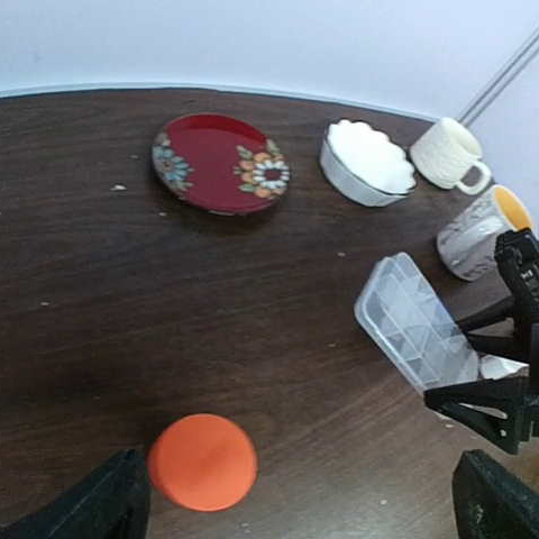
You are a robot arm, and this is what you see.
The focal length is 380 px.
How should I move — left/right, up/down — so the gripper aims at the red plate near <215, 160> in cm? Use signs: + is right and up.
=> [-10.0, 4.4]
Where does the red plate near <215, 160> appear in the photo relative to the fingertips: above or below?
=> above
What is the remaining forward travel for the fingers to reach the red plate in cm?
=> 36.3
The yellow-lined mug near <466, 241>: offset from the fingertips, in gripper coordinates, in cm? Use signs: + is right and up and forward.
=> [19.8, -4.6, 34.7]
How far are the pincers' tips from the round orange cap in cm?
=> 9.9
